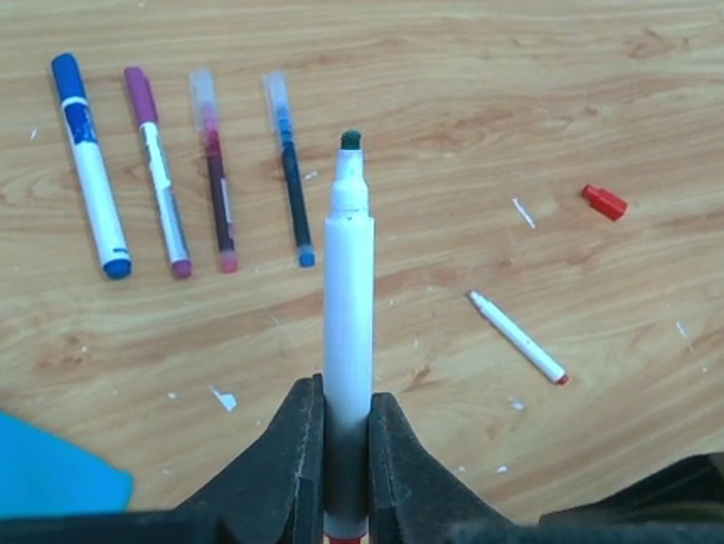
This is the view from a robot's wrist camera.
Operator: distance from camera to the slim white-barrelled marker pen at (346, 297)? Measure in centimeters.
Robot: 12.0 cm from the camera.
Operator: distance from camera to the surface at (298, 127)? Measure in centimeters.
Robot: 44.5 cm from the camera.
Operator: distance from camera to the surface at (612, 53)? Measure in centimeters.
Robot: 59.2 cm from the camera.
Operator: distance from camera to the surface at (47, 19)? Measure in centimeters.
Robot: 41.9 cm from the camera.
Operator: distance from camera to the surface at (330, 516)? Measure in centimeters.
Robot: 12.3 cm from the camera.
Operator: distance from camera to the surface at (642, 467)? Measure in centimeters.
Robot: 41.4 cm from the camera.
